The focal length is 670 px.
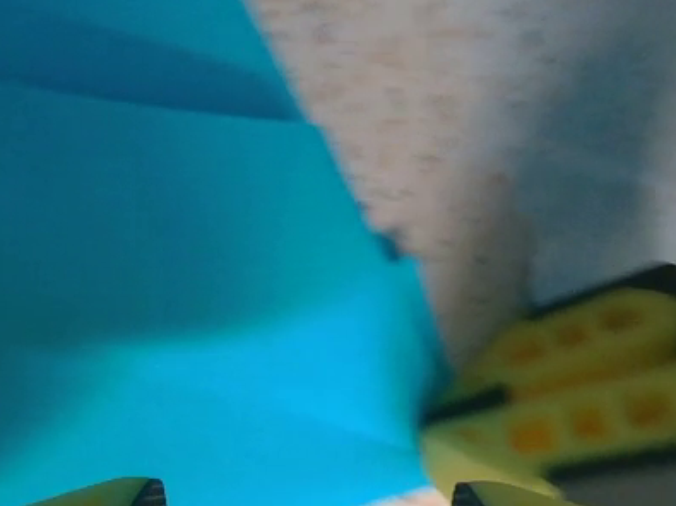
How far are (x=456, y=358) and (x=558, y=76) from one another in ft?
0.241

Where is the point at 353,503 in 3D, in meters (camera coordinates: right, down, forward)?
(0.003, 0.058, 0.154)

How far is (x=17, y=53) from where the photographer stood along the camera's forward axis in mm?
86

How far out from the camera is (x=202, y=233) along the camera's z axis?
0.362ft

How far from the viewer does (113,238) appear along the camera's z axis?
0.331ft

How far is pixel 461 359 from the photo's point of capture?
16.9cm

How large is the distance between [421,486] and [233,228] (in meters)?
0.094

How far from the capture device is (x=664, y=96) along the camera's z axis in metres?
0.203

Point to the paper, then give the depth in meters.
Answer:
[43, 235], 0.094 meters

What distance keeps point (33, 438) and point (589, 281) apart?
160 millimetres

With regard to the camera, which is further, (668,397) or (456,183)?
(456,183)

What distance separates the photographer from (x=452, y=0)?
0.136 meters

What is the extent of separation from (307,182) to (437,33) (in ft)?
0.139

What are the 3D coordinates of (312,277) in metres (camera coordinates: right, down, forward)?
(-0.005, 0.005, 0.127)

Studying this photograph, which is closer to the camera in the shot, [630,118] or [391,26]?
[391,26]

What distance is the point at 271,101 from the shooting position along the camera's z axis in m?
0.114

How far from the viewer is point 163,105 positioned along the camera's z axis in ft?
0.333

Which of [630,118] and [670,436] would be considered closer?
[670,436]
